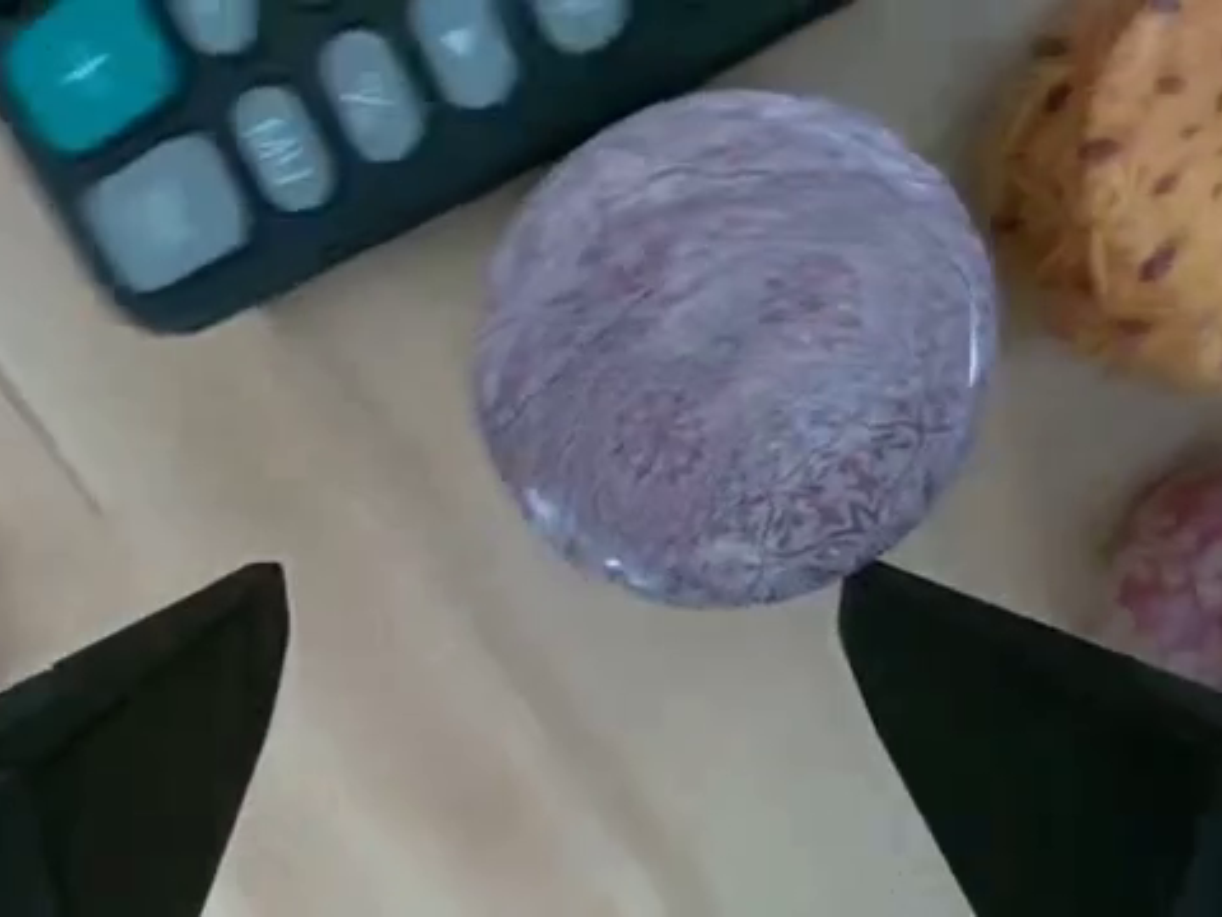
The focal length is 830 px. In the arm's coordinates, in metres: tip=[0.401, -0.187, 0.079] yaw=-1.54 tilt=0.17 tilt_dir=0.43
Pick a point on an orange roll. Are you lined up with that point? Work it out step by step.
Orange roll: pixel (1179, 177)
Spot straight below the gripper: (566, 474)
Offset right in the picture ≈ 0.065 m
Offset up in the picture ≈ 0.052 m
Picture right, in the arm's axes = (cos(yaw), sin(yaw)) = (cos(-1.54), sin(-1.54)) = (0.031, -1.000)
Picture up, in the arm's axes = (-sin(yaw), cos(yaw)) = (1.000, 0.031)
Move = offset right · picture right + offset up · picture up = 0.065 · (0.031, -1.000) + 0.052 · (1.000, 0.031) = (0.054, -0.063) m
Goal = tip + move = (0.401, -0.187) + (0.054, -0.063) = (0.455, -0.250) m
Distance to move = √(0.054² + (-0.063)²) = 0.083 m
Lined up (within 0.02 m)? 0.083 ≥ 0.02, so no
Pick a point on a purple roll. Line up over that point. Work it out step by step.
Purple roll: pixel (737, 345)
Spot straight below the gripper: (566, 474)
Offset right in the picture ≈ 0.015 m
Offset up in the picture ≈ 0.035 m
Picture right, in the arm's axes = (cos(yaw), sin(yaw)) = (cos(-1.54), sin(-1.54)) = (0.031, -1.000)
Picture up, in the arm's axes = (-sin(yaw), cos(yaw)) = (1.000, 0.031)
Move = offset right · picture right + offset up · picture up = 0.015 · (0.031, -1.000) + 0.035 · (1.000, 0.031) = (0.035, -0.014) m
Goal = tip + move = (0.401, -0.187) + (0.035, -0.014) = (0.436, -0.201) m
Distance to move = √(0.035² + (-0.014)²) = 0.038 m
Lined up before moving (within 0.02 m)? 0.038 ≥ 0.02, so no
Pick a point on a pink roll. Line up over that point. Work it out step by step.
Pink roll: pixel (1215, 574)
Spot straight below the gripper: (566, 474)
Offset right in the picture ≈ 0.089 m
Offset up in the picture ≈ 0.002 m
Picture right, in the arm's axes = (cos(yaw), sin(yaw)) = (cos(-1.54), sin(-1.54)) = (0.031, -1.000)
Picture up, in the arm's axes = (-sin(yaw), cos(yaw)) = (1.000, 0.031)
Move = offset right · picture right + offset up · picture up = 0.089 · (0.031, -1.000) + 0.002 · (1.000, 0.031) = (0.005, -0.089) m
Goal = tip + move = (0.401, -0.187) + (0.005, -0.089) = (0.406, -0.276) m
Distance to move = √(0.005² + (-0.089)²) = 0.089 m
Lined up before moving (within 0.02 m)? 0.089 ≥ 0.02, so no
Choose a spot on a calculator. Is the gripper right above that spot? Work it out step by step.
Calculator: pixel (324, 115)
Spot straight below the gripper: (566, 474)
Offset right in the picture ≈ -0.033 m
Offset up in the picture ≈ 0.063 m
Picture right, in the arm's axes = (cos(yaw), sin(yaw)) = (cos(-1.54), sin(-1.54)) = (0.031, -1.000)
Picture up, in the arm's axes = (-sin(yaw), cos(yaw)) = (1.000, 0.031)
Move = offset right · picture right + offset up · picture up = -0.033 · (0.031, -1.000) + 0.063 · (1.000, 0.031) = (0.062, 0.035) m
Goal = tip + move = (0.401, -0.187) + (0.062, 0.035) = (0.463, -0.152) m
Distance to move = √(0.062² + 0.035²) = 0.071 m
Lined up (within 0.02 m)? 0.071 ≥ 0.02, so no
